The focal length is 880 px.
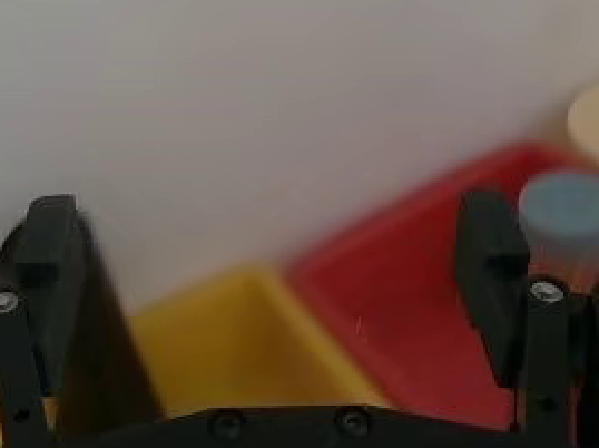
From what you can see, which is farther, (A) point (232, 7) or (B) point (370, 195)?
(B) point (370, 195)

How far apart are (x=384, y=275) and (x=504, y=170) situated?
0.305 ft

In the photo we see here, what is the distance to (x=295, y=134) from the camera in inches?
17.61

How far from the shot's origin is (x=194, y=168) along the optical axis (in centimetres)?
42.2

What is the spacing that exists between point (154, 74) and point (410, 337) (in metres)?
0.215

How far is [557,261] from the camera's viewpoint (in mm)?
450

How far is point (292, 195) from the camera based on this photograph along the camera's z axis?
0.464m

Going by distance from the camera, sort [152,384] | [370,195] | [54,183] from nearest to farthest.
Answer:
1. [54,183]
2. [152,384]
3. [370,195]

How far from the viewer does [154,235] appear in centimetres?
42.5

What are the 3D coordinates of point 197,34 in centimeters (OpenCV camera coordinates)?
(-4.6, -8.6, 39.0)

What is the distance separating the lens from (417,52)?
18.45 inches

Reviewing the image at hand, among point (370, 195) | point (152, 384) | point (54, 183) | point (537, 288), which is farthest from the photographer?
point (370, 195)

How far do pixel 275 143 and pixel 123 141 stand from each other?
8.4cm

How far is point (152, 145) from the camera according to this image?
402mm

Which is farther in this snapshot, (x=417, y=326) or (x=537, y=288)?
(x=417, y=326)

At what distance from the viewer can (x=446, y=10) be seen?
46.6 centimetres

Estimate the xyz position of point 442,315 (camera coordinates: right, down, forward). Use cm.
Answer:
(8.1, 5.1, 51.6)

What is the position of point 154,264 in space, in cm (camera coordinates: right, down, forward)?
(-7.2, 1.9, 43.2)

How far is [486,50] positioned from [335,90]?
0.103 meters

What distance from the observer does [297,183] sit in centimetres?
46.2

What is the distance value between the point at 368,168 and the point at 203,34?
13.7 centimetres

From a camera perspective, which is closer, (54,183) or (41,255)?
(41,255)

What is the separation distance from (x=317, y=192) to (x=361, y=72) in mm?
69
